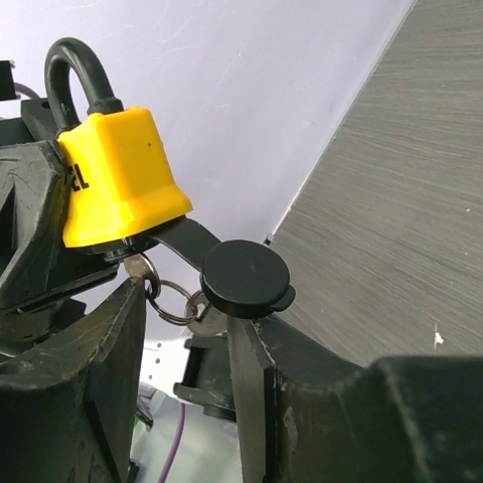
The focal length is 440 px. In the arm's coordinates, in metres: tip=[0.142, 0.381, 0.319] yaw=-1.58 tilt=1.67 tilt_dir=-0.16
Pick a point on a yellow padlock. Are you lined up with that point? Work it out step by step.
Yellow padlock: at (128, 198)
Spot straight below the gripper: (185, 292)
Gap right in the picture ~ 0.025 m, after correcting for the viewing angle (in raw pixels, the point is left of the landing spot)
Gap up in the picture ~ -0.004 m
Picture right, in the arm's axes = (cos(yaw), sin(yaw)) = (cos(-1.58), sin(-1.58)) = (-0.009, -1.000)
Picture up, in the arm's axes = (-sin(yaw), cos(yaw)) = (1.000, -0.009)
Move = gap right * picture right + gap up * picture up = 0.025 * (-0.009, -1.000) + (-0.004) * (1.000, -0.009) = (-0.004, -0.025) m
Goal = tip + move = (0.142, 0.381) + (-0.004, -0.025) = (0.138, 0.356) m
Length of the move = sqrt((-0.004)**2 + (-0.025)**2) = 0.025 m
Lined up (within 0.02 m)? 0.025 >= 0.02, so no
